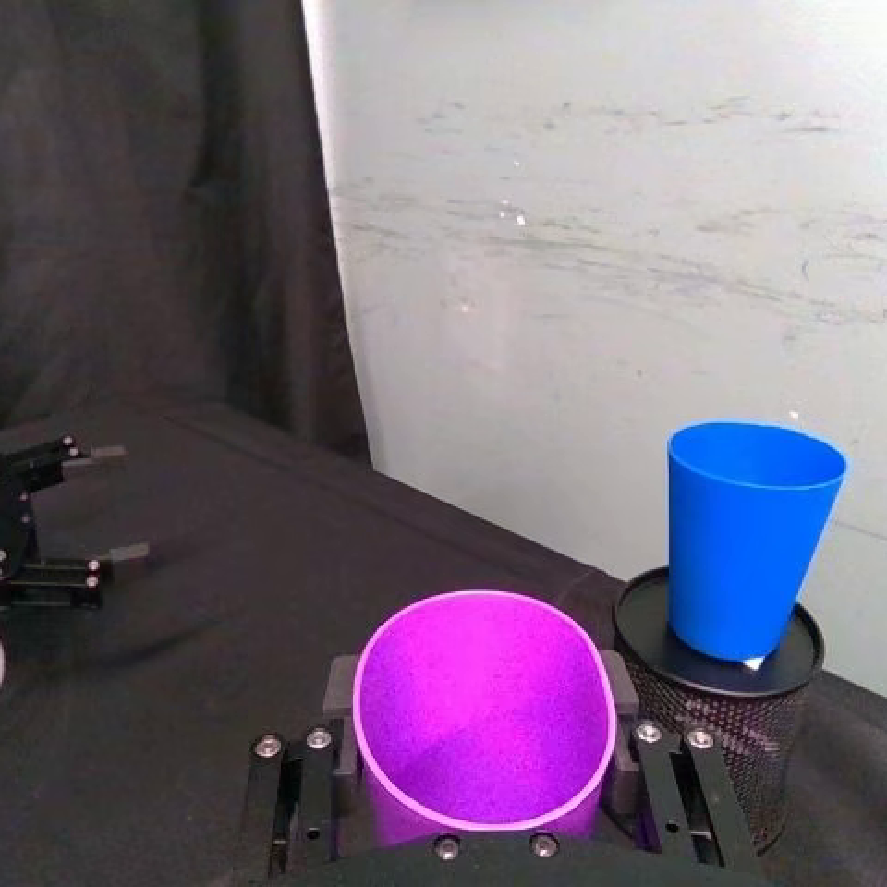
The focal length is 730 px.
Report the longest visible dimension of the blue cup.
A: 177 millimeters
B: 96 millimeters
B
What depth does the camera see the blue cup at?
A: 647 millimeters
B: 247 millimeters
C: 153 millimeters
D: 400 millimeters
B
